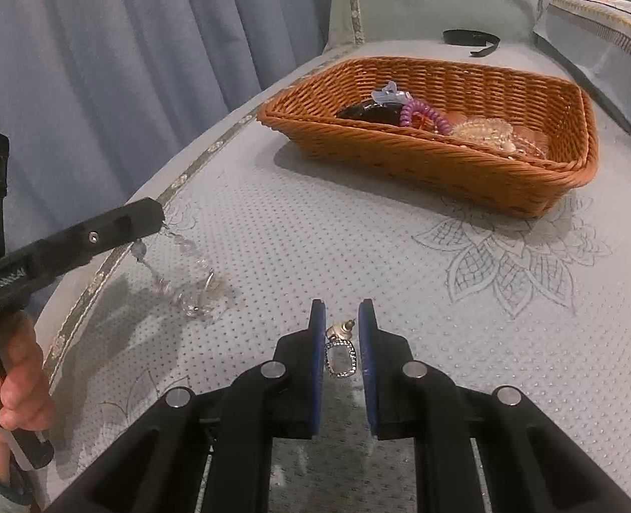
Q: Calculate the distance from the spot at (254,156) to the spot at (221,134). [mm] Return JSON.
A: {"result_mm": 149}
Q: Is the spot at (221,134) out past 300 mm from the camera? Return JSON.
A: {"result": true}
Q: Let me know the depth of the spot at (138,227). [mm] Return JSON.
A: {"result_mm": 137}
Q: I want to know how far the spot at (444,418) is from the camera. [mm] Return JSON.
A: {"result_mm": 61}
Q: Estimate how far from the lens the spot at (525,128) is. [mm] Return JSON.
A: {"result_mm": 238}
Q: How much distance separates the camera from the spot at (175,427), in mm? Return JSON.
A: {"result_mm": 60}
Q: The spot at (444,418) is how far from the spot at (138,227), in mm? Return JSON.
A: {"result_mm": 151}
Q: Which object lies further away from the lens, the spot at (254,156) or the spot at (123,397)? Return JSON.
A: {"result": "spot at (254,156)"}
